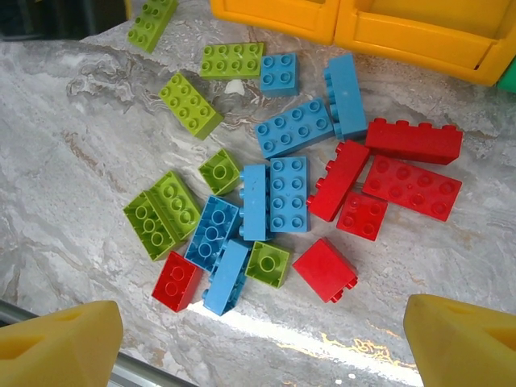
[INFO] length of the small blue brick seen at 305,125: 2.4 inches
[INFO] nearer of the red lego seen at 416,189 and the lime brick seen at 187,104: the red lego
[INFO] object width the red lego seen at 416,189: 1.2 inches
